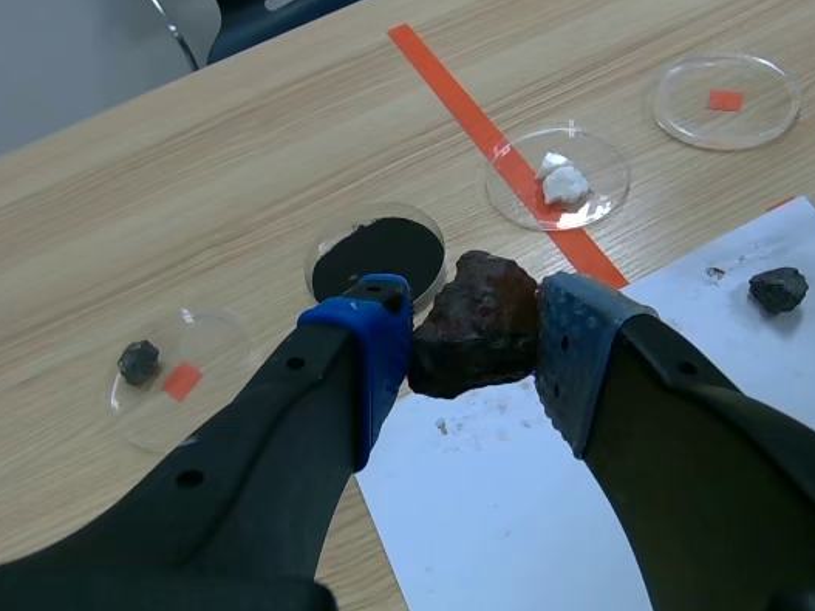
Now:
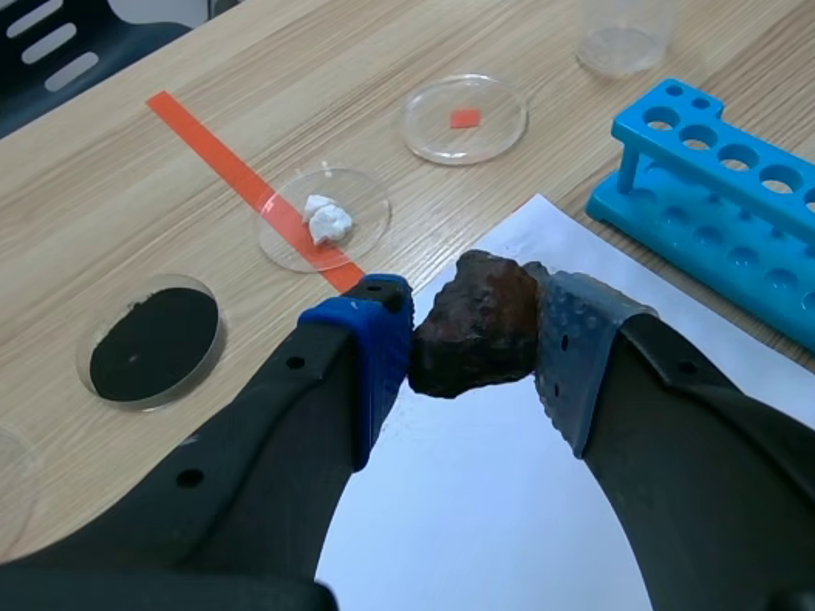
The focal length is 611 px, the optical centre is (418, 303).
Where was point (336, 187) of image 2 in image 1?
[574, 149]
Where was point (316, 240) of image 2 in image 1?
[548, 199]
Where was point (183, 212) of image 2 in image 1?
[414, 146]
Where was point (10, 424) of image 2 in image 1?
[235, 313]
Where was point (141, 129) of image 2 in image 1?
[380, 58]
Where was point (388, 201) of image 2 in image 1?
[628, 173]
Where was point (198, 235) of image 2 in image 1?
[427, 171]
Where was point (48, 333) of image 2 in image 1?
[276, 237]
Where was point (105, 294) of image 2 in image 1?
[332, 211]
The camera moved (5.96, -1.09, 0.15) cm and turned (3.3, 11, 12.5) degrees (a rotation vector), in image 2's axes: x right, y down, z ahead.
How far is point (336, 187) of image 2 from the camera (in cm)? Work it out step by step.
In image 1: (574, 149)
Lens distortion: small
Corrected for the turn = (574, 149) rotated by (-3.3, -11, -12.5) degrees = (422, 173)
Disparity in x = 422 - 336 = 86 px
Pixels from centre = 422 - 418 = 4 px
Depth = (focal length * move right - pixels from centre * move ahead) / disparity = (611 * 5.96 - 4 * 0.15) / 86 = (3641.56 - 0.6) / 86 = 3640.96 / 86 = 42.3 cm
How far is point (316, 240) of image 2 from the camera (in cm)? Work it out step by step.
In image 1: (548, 199)
Lens distortion: small
Corrected for the turn = (548, 199) rotated by (-3.3, -11, -12.5) degrees = (408, 224)
Disparity in x = 408 - 316 = 92 px
Pixels from centre = 408 - 418 = -10 px
Depth = (focal length * move right - pixels from centre * move ahead) / disparity = (611 * 5.96 - (-10) * 0.15) / 92 = (3641.56 - (-1.5)) / 92 = 3643.06 / 92 = 39.6 cm
